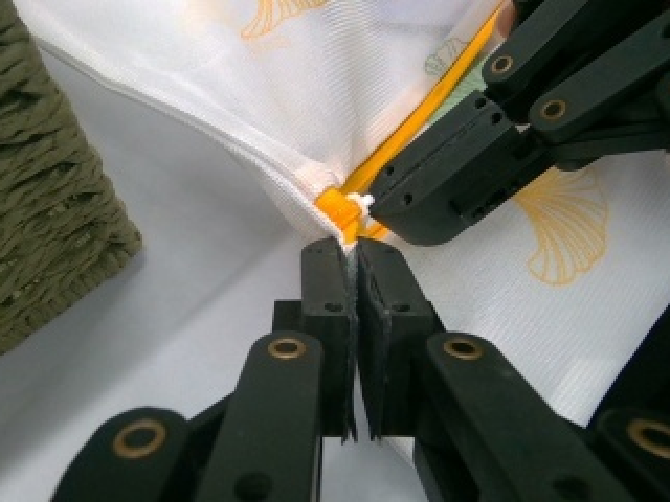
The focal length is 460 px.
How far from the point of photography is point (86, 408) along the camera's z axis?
0.11 m

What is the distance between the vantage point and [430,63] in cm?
16.6

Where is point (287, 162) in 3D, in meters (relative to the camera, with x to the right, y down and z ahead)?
(-0.011, -0.020, 0.101)

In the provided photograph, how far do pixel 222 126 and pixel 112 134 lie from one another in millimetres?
73

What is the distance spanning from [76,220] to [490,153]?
99mm

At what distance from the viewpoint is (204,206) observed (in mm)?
145

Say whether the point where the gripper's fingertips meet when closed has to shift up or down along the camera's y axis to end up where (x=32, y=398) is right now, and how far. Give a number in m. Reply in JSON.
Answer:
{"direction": "down", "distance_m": 0.030}

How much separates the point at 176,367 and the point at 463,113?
98mm

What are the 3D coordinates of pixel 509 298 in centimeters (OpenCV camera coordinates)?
(4.9, 1.3, 13.1)

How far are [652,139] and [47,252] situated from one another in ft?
0.45

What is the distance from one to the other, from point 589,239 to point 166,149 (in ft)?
0.46

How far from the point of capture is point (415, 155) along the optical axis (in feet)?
0.37

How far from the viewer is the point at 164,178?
14.8 cm

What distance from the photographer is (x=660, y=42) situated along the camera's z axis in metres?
0.09

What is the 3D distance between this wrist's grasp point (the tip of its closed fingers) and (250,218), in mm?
45

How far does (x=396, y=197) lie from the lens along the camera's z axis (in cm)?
11.3

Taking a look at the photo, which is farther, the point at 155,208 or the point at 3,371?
the point at 155,208

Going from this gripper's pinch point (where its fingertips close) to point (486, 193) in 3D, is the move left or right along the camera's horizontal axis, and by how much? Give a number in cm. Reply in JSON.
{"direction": "right", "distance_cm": 3.5}

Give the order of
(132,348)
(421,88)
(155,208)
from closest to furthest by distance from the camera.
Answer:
1. (132,348)
2. (155,208)
3. (421,88)

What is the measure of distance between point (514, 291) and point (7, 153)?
5.03 inches

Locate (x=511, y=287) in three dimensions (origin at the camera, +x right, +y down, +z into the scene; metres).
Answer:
(0.050, 0.010, 0.133)

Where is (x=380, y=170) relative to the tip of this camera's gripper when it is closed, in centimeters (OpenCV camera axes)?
(1.0, -2.7, -0.1)

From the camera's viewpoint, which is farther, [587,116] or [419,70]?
[419,70]

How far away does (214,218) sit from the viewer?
0.14 m

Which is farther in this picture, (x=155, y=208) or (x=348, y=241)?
(x=155, y=208)

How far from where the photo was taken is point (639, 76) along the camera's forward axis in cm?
9.1

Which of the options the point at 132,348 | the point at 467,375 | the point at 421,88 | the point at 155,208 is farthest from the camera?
the point at 421,88
